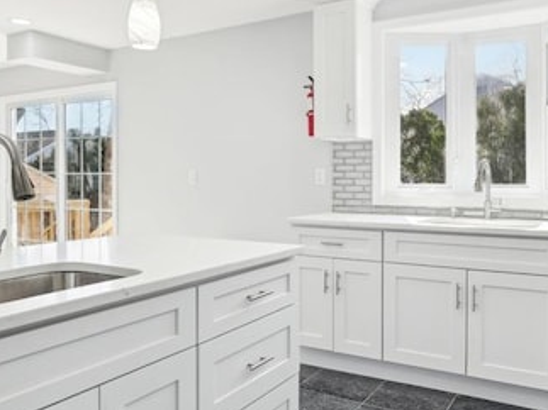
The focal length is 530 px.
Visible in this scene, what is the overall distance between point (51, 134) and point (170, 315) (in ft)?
15.1

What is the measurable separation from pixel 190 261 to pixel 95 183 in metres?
3.83

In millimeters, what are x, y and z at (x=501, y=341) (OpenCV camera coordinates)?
(1152, 684, 2683)

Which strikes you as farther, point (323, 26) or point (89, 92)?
point (89, 92)

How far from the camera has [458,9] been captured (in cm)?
318

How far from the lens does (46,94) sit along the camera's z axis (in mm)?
5431

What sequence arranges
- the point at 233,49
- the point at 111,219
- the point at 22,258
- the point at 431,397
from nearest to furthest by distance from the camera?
1. the point at 22,258
2. the point at 431,397
3. the point at 233,49
4. the point at 111,219

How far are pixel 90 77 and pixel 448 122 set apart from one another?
342 cm

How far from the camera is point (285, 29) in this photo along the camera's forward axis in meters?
3.84

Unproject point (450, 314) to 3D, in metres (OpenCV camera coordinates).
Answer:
(0.94, 0.57, 2.82)

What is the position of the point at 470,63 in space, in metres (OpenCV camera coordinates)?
(1.31, -0.94, 3.41)

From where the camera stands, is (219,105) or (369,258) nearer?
(369,258)

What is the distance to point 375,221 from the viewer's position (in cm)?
304

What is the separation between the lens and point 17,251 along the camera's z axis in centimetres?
195

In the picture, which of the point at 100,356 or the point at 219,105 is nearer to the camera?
the point at 100,356

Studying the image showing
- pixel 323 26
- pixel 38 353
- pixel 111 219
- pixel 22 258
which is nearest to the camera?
pixel 38 353

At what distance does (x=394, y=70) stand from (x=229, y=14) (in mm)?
1265

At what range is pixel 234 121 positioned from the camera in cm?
417

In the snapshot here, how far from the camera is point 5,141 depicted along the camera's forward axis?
4.91 ft

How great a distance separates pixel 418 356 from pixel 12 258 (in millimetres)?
2100

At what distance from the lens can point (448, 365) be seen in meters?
2.83

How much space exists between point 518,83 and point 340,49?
1152 mm

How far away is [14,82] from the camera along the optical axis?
225 inches
